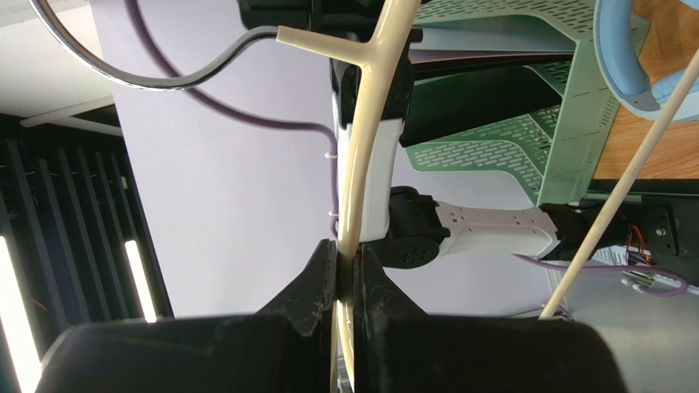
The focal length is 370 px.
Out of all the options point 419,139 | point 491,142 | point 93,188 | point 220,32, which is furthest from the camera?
point 93,188

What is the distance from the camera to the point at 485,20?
553 millimetres

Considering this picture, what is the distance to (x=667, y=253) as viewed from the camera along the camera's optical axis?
506mm

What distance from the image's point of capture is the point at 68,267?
1.81m

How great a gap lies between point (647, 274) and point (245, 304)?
80.2cm

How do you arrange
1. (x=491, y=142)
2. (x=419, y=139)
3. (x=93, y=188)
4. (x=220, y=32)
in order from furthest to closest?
(x=93, y=188)
(x=220, y=32)
(x=491, y=142)
(x=419, y=139)

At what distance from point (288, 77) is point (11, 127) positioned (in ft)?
5.71

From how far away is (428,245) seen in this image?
1.485 feet

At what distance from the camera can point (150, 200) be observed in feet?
2.97

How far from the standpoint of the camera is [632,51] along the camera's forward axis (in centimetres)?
43.6

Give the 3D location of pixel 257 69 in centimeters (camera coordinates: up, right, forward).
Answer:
(30.4, -21.8, 88.7)

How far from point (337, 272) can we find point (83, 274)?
2.32 m

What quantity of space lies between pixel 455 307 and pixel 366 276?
880mm

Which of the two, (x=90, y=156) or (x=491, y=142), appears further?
(x=90, y=156)

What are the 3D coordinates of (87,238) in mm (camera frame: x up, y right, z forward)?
(-225, -1413, 1999)

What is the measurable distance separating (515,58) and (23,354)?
200.5 centimetres

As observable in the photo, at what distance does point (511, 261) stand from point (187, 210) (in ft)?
2.61

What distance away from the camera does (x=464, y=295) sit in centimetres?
90.0

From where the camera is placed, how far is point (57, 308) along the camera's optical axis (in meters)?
1.72

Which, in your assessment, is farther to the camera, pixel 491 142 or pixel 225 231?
pixel 225 231

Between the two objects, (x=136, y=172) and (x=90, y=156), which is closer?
(x=136, y=172)

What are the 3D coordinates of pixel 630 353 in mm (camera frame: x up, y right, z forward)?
(-278, 498, 654)

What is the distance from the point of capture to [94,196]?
217.9cm
